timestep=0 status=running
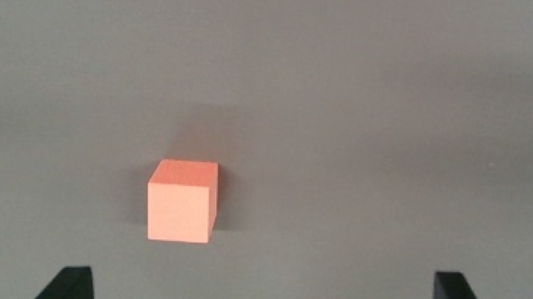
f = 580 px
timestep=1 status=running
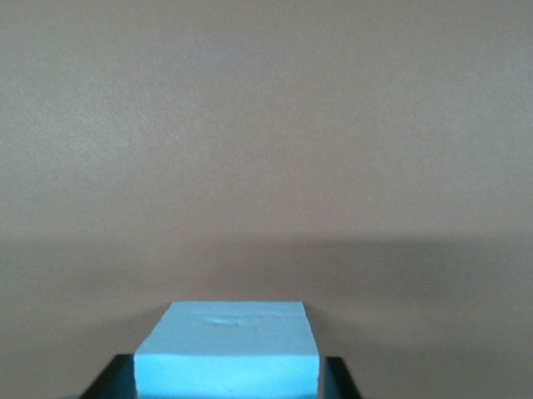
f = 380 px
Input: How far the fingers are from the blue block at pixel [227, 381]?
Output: 5.0 cm
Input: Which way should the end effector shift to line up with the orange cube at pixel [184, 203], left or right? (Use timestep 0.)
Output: left
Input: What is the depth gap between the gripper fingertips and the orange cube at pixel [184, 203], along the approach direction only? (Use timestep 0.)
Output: 39.3 cm
